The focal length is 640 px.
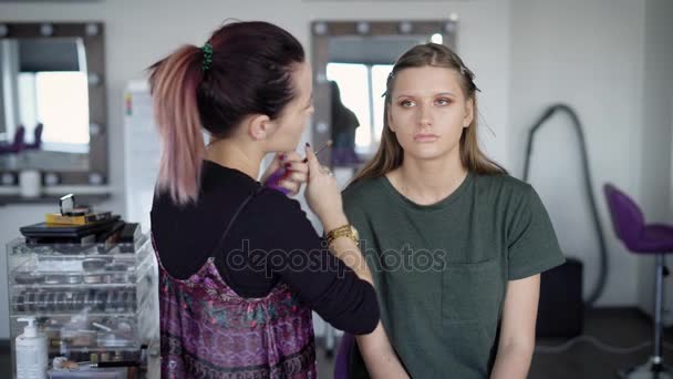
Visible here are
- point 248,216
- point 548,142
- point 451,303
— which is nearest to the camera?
point 248,216

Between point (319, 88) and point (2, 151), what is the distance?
1818mm

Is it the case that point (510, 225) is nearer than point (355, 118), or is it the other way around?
point (510, 225)

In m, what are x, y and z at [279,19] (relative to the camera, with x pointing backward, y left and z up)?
(-3.64, 0.32, 0.96)

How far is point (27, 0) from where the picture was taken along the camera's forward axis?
354 cm

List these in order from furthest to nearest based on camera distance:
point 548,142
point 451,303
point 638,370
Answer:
point 548,142
point 638,370
point 451,303

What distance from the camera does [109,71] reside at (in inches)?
142

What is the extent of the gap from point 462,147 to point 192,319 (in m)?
0.73

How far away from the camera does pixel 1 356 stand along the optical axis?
3727mm

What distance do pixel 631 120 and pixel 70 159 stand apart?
350 centimetres

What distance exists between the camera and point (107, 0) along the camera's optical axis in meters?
3.58

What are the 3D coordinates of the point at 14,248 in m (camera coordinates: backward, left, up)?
(-1.44, 0.72, -0.13)

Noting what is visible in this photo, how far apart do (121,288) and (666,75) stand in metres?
3.61

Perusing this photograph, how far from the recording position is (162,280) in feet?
3.84

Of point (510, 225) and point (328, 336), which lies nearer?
point (510, 225)

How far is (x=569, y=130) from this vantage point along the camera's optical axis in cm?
420

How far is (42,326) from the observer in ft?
4.85

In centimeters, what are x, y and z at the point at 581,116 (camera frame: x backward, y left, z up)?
(-420, -160, 47)

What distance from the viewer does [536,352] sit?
3.65m

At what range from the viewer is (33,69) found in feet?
11.8

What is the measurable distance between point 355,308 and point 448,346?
435 millimetres

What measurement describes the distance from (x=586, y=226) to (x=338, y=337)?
182cm

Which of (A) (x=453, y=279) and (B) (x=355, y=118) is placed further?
(B) (x=355, y=118)
